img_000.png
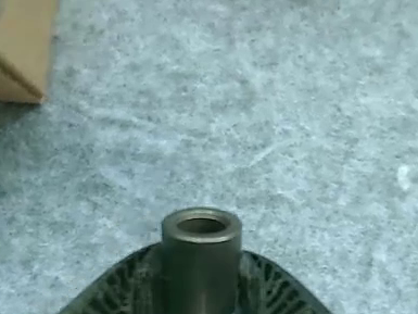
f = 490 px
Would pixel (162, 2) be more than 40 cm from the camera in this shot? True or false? False
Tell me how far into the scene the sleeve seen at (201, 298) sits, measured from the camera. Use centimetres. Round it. 10 cm
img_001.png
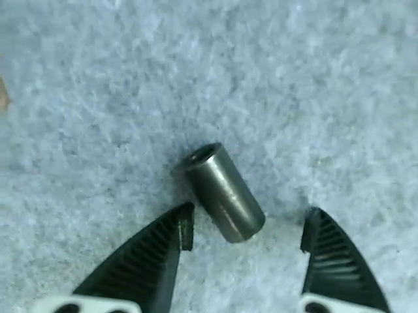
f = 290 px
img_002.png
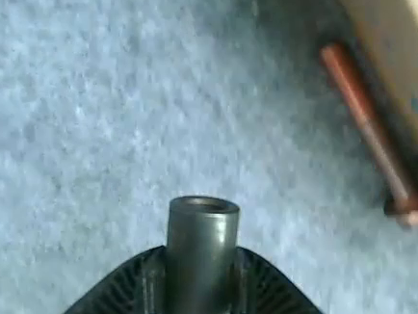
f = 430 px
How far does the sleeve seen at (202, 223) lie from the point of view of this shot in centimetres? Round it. 10 cm
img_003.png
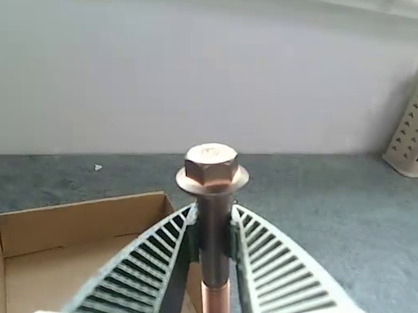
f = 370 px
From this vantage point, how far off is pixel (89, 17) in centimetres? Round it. 40 cm
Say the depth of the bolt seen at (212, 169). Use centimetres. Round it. 10 cm
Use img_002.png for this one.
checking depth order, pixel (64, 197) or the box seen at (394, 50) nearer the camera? The box seen at (394, 50)
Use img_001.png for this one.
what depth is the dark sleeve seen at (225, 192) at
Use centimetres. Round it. 10 cm
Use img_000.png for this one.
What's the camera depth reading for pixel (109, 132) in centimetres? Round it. 19 cm
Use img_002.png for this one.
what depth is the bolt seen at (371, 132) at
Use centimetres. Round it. 15 cm
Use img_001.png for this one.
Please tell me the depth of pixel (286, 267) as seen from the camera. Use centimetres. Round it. 13 cm
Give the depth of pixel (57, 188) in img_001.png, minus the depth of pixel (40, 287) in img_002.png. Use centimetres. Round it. -6 cm
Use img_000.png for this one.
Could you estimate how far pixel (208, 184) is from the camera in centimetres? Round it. 18 cm
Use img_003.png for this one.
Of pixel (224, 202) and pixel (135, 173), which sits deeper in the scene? Pixel (135, 173)
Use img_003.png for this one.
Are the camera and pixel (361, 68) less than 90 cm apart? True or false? True
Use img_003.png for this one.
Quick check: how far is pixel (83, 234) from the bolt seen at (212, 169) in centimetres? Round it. 29 cm
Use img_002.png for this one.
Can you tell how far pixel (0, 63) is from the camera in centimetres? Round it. 15 cm
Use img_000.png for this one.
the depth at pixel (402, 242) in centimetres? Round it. 18 cm
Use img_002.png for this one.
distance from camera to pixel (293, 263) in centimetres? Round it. 17 cm
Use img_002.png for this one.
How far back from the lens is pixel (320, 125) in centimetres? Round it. 16 cm
